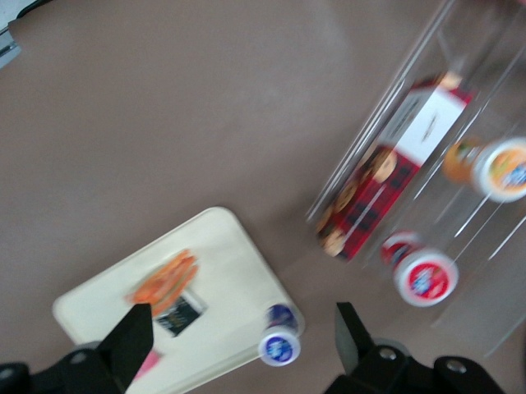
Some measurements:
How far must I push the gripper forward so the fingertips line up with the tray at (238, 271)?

Approximately 14.0 inches

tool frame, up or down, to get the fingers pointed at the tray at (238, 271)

Down

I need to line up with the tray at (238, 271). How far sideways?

Left 1.5 inches

